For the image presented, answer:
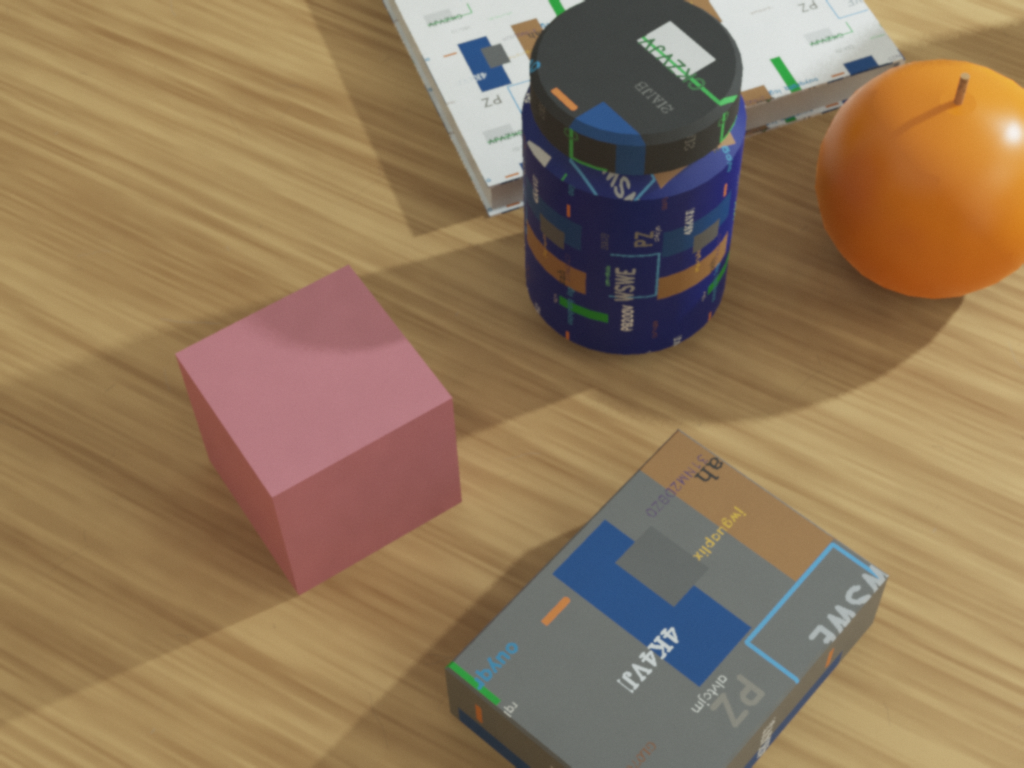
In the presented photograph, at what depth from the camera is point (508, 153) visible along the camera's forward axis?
52.9cm

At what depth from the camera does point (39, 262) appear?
529mm

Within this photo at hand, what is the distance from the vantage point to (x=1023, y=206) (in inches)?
18.47

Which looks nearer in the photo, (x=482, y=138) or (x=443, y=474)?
(x=443, y=474)

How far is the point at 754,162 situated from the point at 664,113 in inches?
4.81

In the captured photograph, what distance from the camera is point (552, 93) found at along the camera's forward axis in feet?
1.423

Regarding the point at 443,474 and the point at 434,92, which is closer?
the point at 443,474

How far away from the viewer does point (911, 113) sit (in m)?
0.471

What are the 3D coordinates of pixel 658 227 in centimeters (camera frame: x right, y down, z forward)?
(3.9, -4.1, 44.9)

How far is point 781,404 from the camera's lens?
1.616 ft

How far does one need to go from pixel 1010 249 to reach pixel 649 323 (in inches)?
4.02

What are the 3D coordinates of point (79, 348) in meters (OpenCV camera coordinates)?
(-0.129, -0.011, 0.510)

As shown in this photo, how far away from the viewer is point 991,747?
0.433 m

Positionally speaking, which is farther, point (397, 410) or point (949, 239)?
point (949, 239)

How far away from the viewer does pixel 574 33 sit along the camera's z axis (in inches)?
17.55

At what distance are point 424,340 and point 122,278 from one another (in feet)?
0.318

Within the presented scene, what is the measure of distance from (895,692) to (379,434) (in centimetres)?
14.9

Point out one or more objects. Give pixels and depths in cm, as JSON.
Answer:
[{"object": "box", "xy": [667, 627], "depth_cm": 42.2}, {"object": "block", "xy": [324, 426], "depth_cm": 42.9}]
